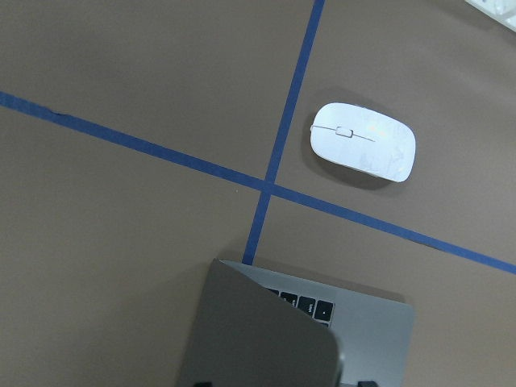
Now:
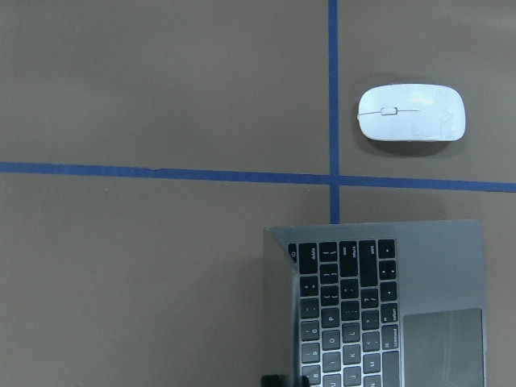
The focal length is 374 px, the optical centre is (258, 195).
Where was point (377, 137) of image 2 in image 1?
[324, 155]
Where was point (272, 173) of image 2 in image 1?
[202, 160]
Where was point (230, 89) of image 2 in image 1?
[181, 49]
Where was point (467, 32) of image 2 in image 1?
[437, 78]
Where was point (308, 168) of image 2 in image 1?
[243, 166]
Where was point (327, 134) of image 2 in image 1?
[274, 135]
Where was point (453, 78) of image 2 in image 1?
[413, 119]
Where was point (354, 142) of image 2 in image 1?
[299, 152]
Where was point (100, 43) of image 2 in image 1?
out of view
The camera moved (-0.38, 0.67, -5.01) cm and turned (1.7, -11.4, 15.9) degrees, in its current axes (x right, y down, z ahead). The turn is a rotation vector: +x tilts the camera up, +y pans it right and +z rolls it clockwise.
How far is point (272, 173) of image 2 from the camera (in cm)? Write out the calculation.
In image 1: (202, 160)
Lens distortion: small
With the camera's turn undone = (202, 160) rotated by (-1.7, 11.4, -15.9) degrees = (270, 178)
Parallax in y = 178 - 173 = 5 px, too small to triangulate
Estimated depth ≈ 37.7 cm
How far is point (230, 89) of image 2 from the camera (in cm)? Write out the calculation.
In image 1: (181, 49)
Lens distortion: small
With the camera's turn undone = (181, 49) rotated by (-1.7, 11.4, -15.9) degrees = (222, 81)
Parallax in x = 222 - 230 = -8 px, too small to triangulate
Estimated depth ≈ 38.2 cm
